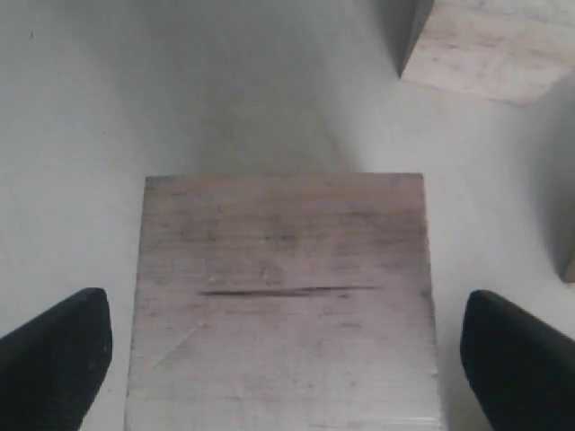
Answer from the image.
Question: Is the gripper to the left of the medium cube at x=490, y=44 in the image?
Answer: yes

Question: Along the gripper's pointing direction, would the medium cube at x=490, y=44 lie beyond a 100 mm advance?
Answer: no

